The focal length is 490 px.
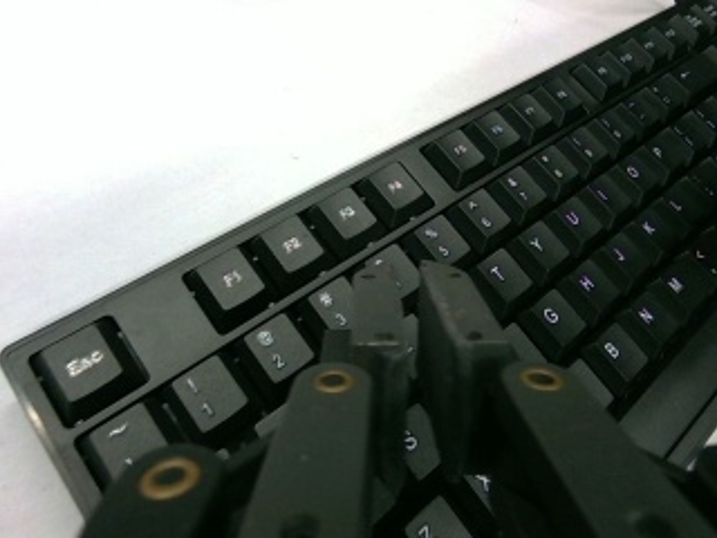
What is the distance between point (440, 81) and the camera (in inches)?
8.19

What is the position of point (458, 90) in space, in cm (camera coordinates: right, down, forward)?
(4.3, -7.6, 20.8)

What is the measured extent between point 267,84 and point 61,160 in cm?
7.7

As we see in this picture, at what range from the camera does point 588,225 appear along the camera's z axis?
0.158 m

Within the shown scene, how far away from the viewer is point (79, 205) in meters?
0.150

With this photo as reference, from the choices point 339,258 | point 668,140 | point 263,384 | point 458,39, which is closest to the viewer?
point 263,384

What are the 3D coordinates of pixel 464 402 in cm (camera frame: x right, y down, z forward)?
(1.7, 2.1, 7.7)

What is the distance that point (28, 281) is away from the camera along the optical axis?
0.448 ft

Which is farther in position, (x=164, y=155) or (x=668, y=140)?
(x=668, y=140)

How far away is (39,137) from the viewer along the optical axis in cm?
15.8

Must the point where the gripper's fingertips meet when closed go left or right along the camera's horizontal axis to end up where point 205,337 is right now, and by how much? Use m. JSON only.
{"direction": "left", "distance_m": 0.050}

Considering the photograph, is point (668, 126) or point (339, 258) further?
point (668, 126)

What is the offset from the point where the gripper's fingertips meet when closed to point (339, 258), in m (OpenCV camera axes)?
(-0.017, -0.010, 0.025)

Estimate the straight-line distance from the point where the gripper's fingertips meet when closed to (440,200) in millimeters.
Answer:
52

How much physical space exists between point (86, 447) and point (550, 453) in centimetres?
9.6

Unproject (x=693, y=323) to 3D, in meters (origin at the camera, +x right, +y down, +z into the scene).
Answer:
(0.110, 0.018, 0.156)

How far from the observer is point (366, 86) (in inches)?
7.79

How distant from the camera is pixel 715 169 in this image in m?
0.185

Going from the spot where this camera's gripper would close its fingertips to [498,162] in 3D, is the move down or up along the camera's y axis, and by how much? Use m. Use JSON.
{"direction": "up", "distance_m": 0.044}

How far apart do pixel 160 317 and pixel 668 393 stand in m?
0.143

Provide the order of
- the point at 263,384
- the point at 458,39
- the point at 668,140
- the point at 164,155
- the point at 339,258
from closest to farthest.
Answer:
1. the point at 263,384
2. the point at 339,258
3. the point at 164,155
4. the point at 668,140
5. the point at 458,39

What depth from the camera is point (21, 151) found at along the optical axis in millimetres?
154

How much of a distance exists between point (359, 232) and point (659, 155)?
12.6cm

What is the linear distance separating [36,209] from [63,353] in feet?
0.198

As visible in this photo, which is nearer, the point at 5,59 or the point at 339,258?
the point at 339,258

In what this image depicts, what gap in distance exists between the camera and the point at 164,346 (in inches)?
4.63

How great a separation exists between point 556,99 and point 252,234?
0.127 m
